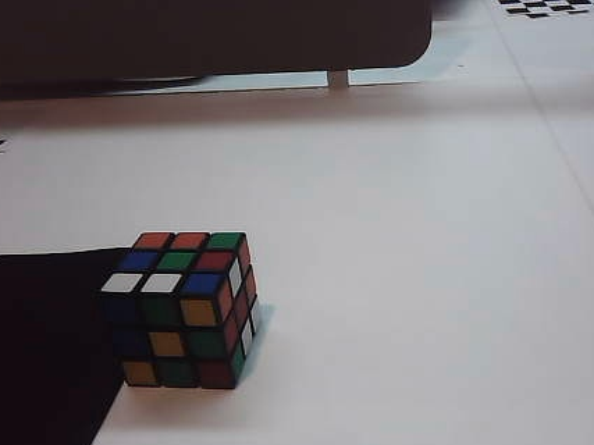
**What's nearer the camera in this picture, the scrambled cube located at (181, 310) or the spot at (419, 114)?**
the scrambled cube located at (181, 310)

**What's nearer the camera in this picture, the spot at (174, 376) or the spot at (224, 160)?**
the spot at (174, 376)

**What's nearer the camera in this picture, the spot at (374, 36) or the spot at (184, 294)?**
the spot at (184, 294)

